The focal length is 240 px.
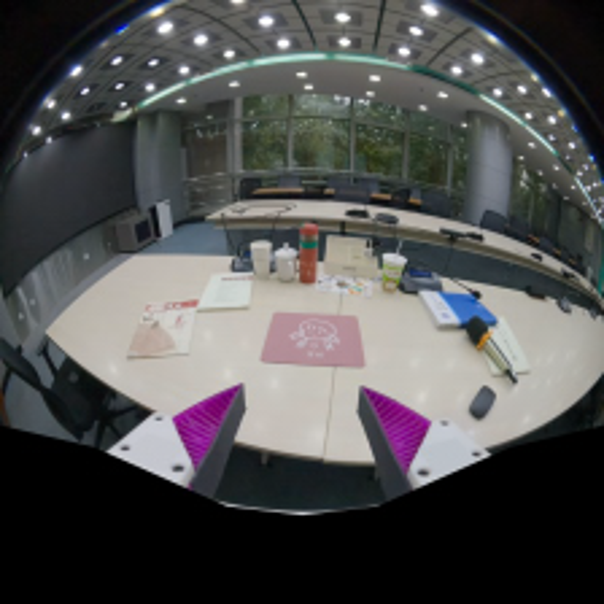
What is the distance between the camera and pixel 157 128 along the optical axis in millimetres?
3069

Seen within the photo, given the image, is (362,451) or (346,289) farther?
(346,289)

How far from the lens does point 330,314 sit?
74.2 cm

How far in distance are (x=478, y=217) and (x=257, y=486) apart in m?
4.67

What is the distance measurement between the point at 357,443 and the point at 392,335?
355mm

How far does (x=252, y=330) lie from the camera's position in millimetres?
668

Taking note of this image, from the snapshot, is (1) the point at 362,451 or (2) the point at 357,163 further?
(2) the point at 357,163

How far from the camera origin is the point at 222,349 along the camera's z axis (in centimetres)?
59.8

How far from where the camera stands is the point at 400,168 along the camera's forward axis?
4538 mm

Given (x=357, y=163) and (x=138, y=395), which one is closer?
(x=138, y=395)

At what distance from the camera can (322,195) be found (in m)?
3.00

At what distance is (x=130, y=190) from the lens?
3176 millimetres

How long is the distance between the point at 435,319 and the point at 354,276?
15.18 inches

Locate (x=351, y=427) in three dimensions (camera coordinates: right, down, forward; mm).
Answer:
(98, 250, 413)

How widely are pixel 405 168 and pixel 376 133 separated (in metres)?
1.08

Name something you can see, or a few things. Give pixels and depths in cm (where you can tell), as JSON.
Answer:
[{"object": "small dark mouse", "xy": [484, 403], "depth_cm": 39.1}, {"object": "dark chair", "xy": [68, 392]}, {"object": "pink mouse mat", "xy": [314, 338], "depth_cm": 64.0}, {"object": "pale table", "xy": [270, 405], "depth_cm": 45.8}, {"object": "book", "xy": [168, 330], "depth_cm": 64.4}]

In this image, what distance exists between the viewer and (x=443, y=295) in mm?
801

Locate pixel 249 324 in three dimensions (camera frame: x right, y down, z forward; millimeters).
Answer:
(-158, 70, 691)
